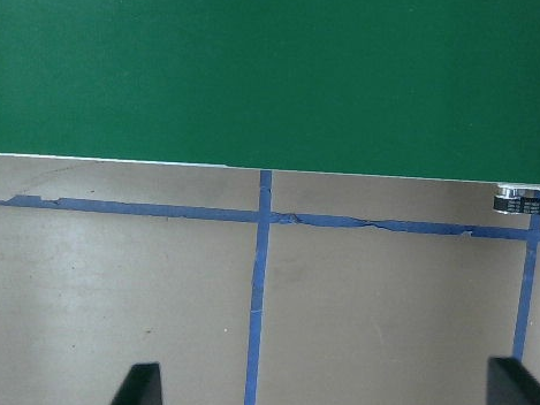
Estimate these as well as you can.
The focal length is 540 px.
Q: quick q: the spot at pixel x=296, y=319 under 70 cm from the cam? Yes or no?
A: Yes.
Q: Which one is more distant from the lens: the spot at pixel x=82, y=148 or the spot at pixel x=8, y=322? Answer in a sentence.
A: The more distant is the spot at pixel x=8, y=322.
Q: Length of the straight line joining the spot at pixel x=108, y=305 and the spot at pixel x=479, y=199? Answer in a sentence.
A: The distance is about 33.8 cm.
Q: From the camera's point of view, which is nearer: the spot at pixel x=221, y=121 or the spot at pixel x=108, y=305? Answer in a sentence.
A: The spot at pixel x=221, y=121 is nearer the lens.
